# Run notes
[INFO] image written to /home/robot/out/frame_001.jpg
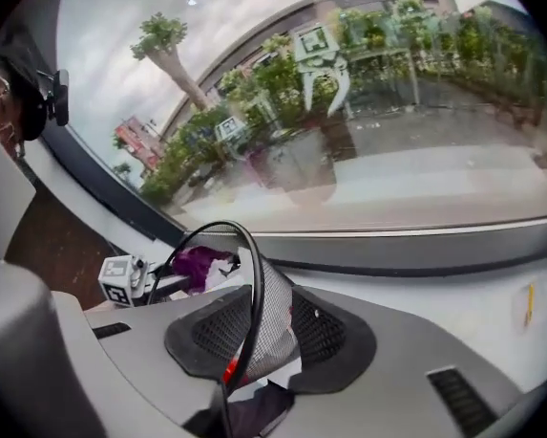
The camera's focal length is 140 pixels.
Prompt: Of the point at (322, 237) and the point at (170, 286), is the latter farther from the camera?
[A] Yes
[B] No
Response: B

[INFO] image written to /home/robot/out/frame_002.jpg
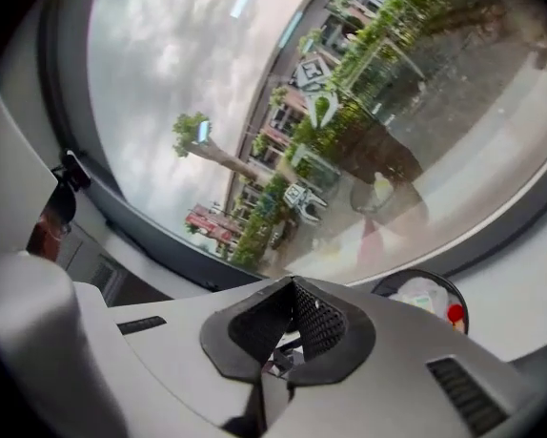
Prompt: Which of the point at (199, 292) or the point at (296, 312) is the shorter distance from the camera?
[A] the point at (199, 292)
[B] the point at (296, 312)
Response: B

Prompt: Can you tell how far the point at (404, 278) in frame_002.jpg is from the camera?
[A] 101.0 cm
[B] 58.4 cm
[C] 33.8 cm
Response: C

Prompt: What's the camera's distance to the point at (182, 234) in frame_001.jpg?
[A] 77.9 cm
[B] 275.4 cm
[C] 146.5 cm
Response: A

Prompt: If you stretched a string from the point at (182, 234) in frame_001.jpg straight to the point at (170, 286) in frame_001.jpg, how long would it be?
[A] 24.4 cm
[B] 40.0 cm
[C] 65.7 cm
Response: C

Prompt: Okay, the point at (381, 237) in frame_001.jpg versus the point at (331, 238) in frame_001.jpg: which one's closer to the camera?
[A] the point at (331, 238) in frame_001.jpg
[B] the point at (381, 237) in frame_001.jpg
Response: B

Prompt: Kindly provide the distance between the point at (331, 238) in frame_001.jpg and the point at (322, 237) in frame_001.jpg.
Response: 2.0 cm

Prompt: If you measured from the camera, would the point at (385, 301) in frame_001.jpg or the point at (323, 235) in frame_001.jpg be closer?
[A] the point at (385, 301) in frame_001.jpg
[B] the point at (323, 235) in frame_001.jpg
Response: A

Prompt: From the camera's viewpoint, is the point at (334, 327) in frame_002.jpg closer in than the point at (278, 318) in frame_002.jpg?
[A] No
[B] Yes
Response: B

